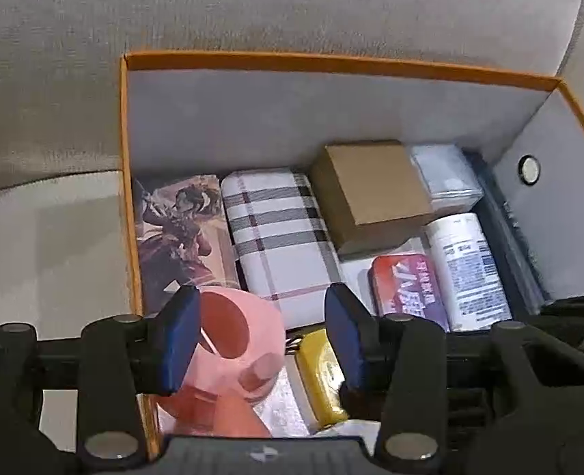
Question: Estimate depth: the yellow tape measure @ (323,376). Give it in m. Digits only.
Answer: 0.262

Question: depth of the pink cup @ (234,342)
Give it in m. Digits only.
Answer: 0.211

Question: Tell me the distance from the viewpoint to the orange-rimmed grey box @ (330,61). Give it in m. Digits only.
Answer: 0.247

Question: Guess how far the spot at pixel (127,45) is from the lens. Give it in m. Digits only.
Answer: 0.258

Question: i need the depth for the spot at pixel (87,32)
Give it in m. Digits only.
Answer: 0.245

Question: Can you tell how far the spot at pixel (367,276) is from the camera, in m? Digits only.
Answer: 0.321

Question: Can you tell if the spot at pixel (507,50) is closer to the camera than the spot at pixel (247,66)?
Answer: No.

